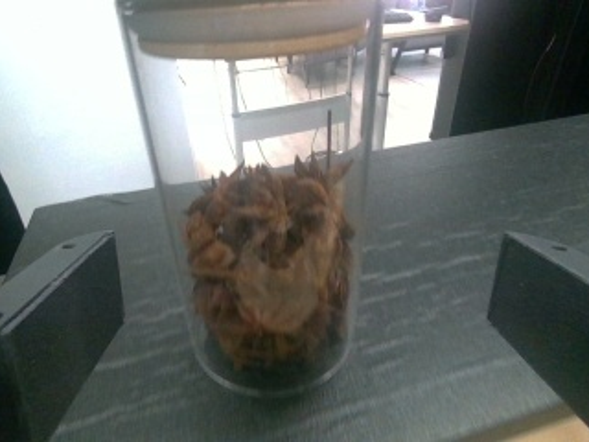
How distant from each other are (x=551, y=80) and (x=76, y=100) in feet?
4.249

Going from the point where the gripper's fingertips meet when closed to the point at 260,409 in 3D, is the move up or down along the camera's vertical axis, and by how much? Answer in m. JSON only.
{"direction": "down", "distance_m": 0.049}

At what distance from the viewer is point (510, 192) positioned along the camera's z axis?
0.709 feet

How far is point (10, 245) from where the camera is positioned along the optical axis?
47.66 inches

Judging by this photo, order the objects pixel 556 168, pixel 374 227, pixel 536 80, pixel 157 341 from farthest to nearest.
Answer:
pixel 536 80
pixel 556 168
pixel 374 227
pixel 157 341

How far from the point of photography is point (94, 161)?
126.3 centimetres

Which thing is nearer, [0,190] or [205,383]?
[205,383]

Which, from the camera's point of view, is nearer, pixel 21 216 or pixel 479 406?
pixel 479 406

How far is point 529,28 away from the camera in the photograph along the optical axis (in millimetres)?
1014

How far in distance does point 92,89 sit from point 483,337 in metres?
1.302

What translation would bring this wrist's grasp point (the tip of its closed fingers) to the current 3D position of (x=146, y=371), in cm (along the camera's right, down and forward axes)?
(-5.3, 4.3, 1.8)

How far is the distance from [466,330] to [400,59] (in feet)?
12.134

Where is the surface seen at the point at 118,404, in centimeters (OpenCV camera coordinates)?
(-5.5, 5.8, 12.2)

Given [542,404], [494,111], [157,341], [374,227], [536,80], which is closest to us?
[542,404]

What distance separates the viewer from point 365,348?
0.444ft

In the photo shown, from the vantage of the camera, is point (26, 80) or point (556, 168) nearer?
point (556, 168)

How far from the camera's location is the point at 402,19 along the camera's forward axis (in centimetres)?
134.7

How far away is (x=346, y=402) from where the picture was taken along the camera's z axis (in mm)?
120

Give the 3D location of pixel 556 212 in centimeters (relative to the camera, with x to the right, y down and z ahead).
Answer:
(12.6, -0.4, 19.9)

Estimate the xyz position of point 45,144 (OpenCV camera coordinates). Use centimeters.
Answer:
(-76.1, -23.4, 116.8)

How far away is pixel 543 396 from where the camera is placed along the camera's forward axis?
0.118 metres

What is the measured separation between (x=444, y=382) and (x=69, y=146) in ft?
4.417

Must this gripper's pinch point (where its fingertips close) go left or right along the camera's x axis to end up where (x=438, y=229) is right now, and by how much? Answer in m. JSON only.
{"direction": "right", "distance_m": 0.065}

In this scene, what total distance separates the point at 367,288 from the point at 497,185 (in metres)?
0.112

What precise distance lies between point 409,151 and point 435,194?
54 millimetres

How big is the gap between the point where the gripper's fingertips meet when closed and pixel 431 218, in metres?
0.107

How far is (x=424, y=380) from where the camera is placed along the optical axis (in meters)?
0.125
